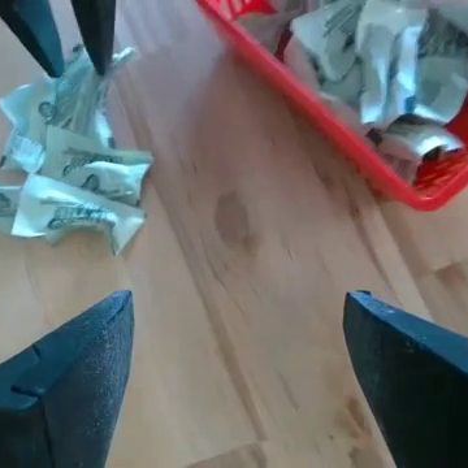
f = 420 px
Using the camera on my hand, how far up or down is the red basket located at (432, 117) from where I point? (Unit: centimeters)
up by 4.1
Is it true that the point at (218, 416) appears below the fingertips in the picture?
yes
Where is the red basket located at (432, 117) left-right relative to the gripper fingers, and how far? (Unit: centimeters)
right by 8.0
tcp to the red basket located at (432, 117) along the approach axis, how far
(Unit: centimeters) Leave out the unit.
7.7
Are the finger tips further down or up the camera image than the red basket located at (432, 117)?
down
